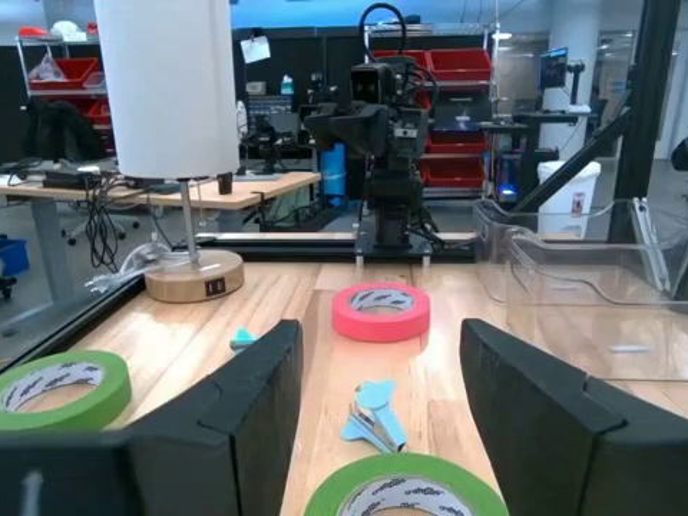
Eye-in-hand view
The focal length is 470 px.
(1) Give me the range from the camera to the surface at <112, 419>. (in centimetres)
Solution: 39.1
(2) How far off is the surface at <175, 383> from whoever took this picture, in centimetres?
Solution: 44.5
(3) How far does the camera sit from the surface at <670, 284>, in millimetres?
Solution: 612
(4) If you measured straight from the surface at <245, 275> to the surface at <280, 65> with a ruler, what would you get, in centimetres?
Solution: 428.2
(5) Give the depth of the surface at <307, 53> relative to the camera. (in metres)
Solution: 4.507
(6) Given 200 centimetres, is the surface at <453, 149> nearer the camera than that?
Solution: no
